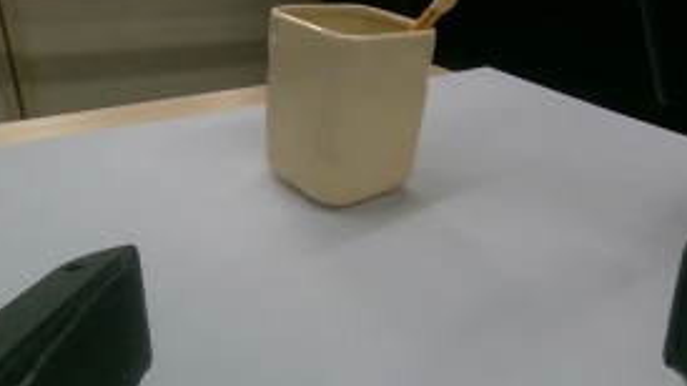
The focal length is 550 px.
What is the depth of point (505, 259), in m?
0.324
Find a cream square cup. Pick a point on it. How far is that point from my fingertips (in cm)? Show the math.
Where the fingertips would meet: at (398, 264), depth: about 11.4 cm
Cream square cup: at (349, 56), depth: about 29.3 cm
Forward = object depth - fingertip depth = 29.3 - 11.4 = 17.9 cm
Right of the fingertips: about -1.1 cm
Down from the fingertips: about -10.1 cm
Distance = sqrt(forward^2 + right^2 + down^2) = sqrt(17.9^2 + (-1.1)^2 + (-10.1)^2) = 20.6 cm
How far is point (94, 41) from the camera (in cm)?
142.0
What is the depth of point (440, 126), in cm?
50.3
